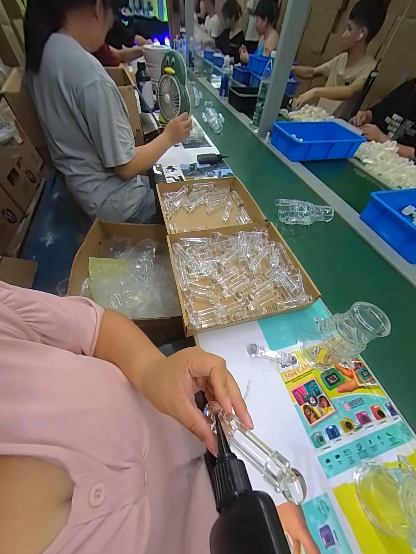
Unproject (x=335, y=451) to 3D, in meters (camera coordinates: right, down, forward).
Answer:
(0.215, 0.295, 0.334)

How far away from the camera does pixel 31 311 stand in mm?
214

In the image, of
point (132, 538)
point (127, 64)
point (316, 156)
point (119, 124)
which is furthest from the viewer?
point (127, 64)

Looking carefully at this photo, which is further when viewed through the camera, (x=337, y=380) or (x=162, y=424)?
(x=337, y=380)

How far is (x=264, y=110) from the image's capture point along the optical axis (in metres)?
1.130

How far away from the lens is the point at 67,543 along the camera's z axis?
15.5 centimetres

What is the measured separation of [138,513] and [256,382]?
0.829ft

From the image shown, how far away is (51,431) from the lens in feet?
0.589

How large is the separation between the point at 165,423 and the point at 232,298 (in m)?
0.283

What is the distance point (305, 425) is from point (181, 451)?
0.221m

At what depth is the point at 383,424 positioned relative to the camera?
357mm

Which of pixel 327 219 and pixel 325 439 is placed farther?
pixel 327 219

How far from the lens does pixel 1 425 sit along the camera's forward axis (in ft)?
0.524

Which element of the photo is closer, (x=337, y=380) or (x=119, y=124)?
(x=337, y=380)

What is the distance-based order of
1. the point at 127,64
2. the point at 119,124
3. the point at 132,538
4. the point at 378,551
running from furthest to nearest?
the point at 127,64 > the point at 119,124 > the point at 378,551 > the point at 132,538

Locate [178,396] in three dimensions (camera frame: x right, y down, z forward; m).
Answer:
(-0.030, 0.123, 0.202)

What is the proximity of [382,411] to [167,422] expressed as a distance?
0.393 meters

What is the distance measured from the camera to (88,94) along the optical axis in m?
0.622

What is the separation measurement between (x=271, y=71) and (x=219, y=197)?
2.819ft

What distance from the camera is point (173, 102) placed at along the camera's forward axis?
3.609ft

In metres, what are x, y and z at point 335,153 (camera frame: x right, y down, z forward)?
(0.662, -0.638, 1.021)

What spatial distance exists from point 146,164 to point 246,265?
0.595m

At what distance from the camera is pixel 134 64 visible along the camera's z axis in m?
1.786
